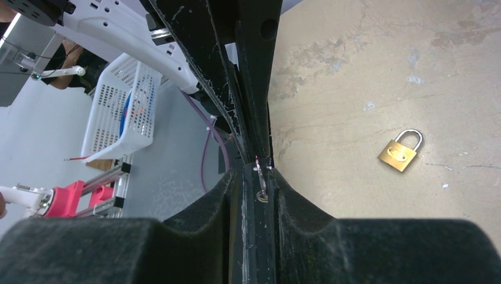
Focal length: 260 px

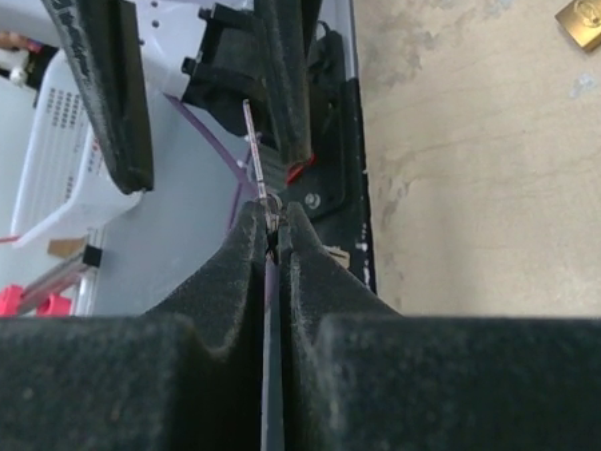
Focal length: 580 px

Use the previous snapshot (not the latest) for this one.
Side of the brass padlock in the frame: right.
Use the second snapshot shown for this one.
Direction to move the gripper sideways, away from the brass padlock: left.
